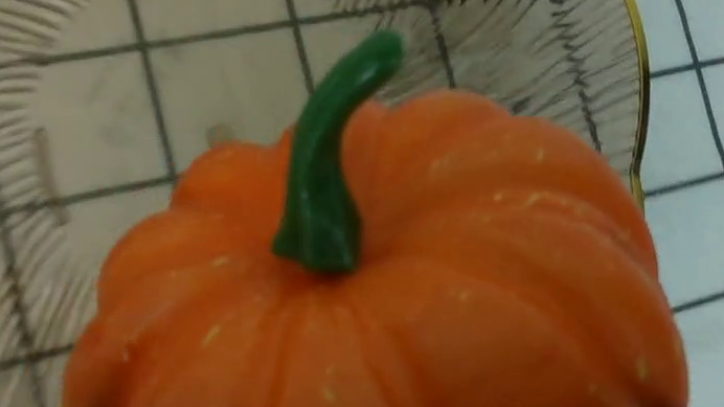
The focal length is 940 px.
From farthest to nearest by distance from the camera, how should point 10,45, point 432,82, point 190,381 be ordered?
1. point 432,82
2. point 10,45
3. point 190,381

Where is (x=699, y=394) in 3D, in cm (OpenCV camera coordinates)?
(11.3, 6.4, 31.3)

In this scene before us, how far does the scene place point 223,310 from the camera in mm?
104

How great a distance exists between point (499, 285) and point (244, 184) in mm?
40

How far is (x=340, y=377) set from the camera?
0.092 meters

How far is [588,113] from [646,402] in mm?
196

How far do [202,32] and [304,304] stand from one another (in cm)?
19.9

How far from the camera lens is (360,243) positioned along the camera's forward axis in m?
0.110

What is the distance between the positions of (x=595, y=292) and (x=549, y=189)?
0.017 metres

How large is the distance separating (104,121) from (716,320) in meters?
0.211

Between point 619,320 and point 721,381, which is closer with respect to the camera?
point 619,320

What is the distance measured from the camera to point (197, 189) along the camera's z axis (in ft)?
0.411

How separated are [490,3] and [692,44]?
0.089 m

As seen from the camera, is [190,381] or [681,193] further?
[681,193]

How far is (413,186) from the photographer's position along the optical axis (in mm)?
116

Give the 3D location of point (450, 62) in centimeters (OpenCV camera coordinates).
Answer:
(2.8, -4.5, 30.6)

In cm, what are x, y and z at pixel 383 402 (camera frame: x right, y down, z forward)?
(0.2, 1.9, 9.0)

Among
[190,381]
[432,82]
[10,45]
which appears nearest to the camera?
[190,381]

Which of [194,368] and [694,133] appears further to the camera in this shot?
[694,133]

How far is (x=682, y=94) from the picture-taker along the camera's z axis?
0.340 m

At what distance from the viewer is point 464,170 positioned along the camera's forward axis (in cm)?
11.6

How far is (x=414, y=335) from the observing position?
0.094m

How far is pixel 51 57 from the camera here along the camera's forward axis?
27.0 centimetres
